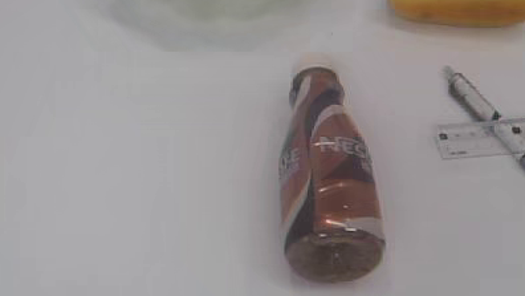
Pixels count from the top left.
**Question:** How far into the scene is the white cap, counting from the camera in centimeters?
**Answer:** 45.5

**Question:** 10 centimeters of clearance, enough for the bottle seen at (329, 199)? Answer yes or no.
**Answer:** Yes.

